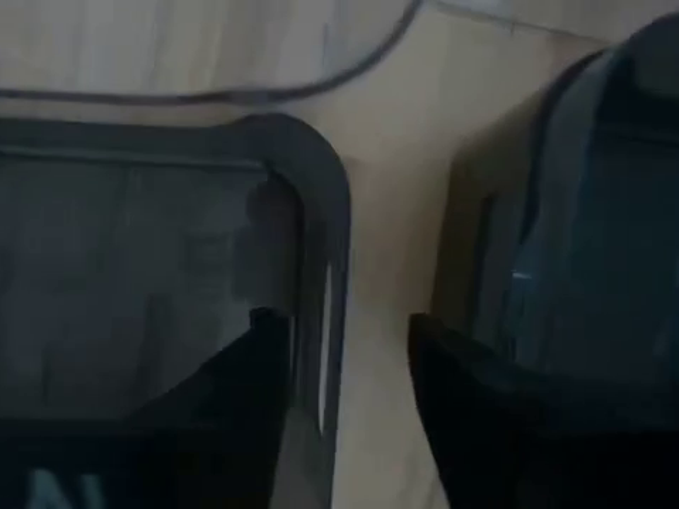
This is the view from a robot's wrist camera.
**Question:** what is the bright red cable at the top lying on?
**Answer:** it's dark, not red, and it's on a pale surface

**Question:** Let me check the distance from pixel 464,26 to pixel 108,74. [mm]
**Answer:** 146 millimetres

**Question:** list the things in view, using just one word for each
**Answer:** containers, cable, surface, gripper

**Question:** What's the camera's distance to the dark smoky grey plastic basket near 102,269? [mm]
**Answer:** 154 millimetres

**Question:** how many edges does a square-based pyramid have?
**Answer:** eight edges

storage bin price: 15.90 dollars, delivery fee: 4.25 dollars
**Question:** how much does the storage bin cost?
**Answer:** the storage bin costs 15.90 dollars.

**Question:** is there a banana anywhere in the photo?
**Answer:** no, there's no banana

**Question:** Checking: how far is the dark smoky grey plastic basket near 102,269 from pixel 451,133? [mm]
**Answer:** 145 millimetres

